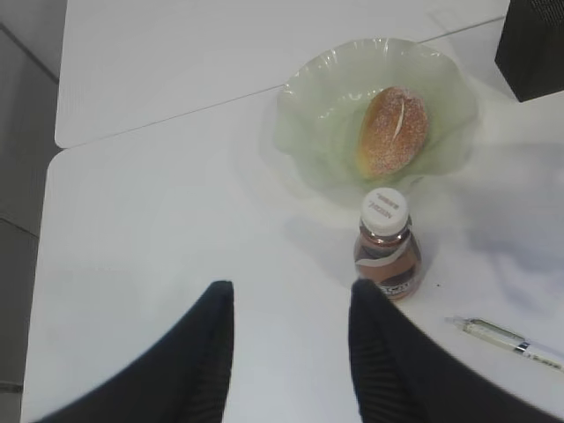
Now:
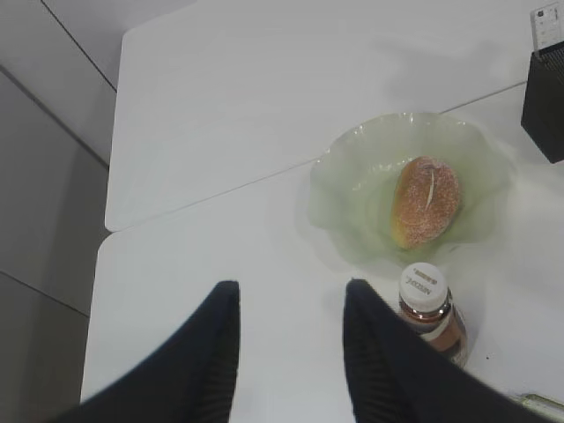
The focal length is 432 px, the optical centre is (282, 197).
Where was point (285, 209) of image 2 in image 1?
[249, 135]
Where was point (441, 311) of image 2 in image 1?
[399, 236]
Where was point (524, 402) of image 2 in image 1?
[469, 325]
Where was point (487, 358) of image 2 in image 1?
[438, 285]
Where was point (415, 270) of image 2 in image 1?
[378, 194]
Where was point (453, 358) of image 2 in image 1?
[406, 283]
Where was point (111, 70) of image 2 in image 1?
out of view
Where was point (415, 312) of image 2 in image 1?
[374, 236]
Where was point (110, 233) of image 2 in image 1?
[61, 149]
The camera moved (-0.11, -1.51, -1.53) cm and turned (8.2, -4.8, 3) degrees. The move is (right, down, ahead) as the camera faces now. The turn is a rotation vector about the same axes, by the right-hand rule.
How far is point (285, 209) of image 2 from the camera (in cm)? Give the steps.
In image 1: (249, 135)
Lens distortion: small
Corrected for the turn = (249, 135) rotated by (-8.2, 4.8, -3) degrees = (284, 198)
Disparity in y = 198 − 209 = -11 px
Pixels from centre = 198 − 197 = 1 px
Depth = (focal length × move down − pixels from centre × move ahead) / disparity = (432 × (-1.51) − 1 × (-1.53)) / (-11) = (-652.32 − (-1.53)) / (-11) = -650.79 / (-11) = 59.2 cm
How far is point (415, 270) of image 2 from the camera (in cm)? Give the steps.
In image 1: (378, 194)
Lens distortion: small
Corrected for the turn = (378, 194) rotated by (-8.2, 4.8, -3) degrees = (419, 251)
Disparity in y = 251 − 270 = -19 px
Pixels from centre = 251 − 197 = 54 px
Depth = (focal length × move down − pixels from centre × move ahead) / disparity = (432 × (-1.51) − 54 × (-1.53)) / (-19) = (-652.32 − (-82.62)) / (-19) = -569.7 / (-19) = 30.0 cm
